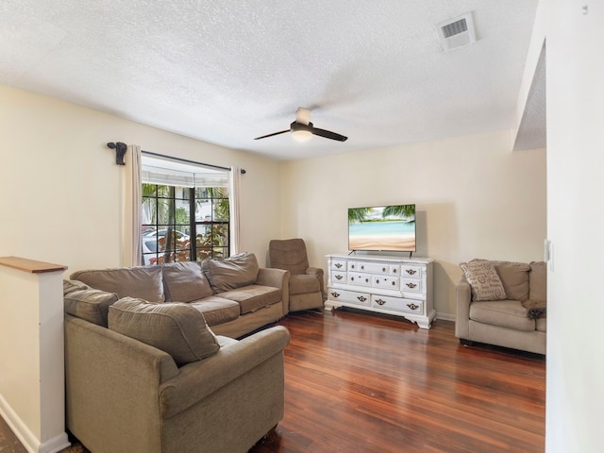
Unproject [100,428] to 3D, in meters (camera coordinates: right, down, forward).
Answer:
(-1.07, 1.08, 1.54)

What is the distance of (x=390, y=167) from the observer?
4.47 metres

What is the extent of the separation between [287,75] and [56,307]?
88.3 inches

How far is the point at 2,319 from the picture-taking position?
2074 mm

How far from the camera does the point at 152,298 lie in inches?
115

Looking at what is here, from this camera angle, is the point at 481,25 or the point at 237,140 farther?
the point at 237,140

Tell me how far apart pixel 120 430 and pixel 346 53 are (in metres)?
2.58

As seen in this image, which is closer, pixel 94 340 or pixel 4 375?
pixel 94 340

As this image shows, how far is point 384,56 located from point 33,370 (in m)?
3.04

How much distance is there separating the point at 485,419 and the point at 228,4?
3.01 meters

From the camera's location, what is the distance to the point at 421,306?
3.76 meters

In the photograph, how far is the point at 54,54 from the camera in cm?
201

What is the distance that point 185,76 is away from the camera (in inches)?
91.4

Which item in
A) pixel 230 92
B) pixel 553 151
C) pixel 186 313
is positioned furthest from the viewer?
pixel 230 92

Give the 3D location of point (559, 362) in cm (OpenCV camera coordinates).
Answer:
(100, 53, 112)

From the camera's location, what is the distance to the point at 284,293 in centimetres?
402

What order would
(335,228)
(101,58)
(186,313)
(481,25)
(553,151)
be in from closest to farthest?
1. (553,151)
2. (186,313)
3. (481,25)
4. (101,58)
5. (335,228)

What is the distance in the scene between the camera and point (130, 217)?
3.20 meters

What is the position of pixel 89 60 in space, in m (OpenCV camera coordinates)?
(-1.53, -1.19, 2.09)

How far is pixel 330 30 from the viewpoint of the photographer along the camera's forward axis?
1.78m

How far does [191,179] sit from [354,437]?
12.0 ft

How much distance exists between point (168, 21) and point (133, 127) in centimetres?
200

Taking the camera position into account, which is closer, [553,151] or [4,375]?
[553,151]
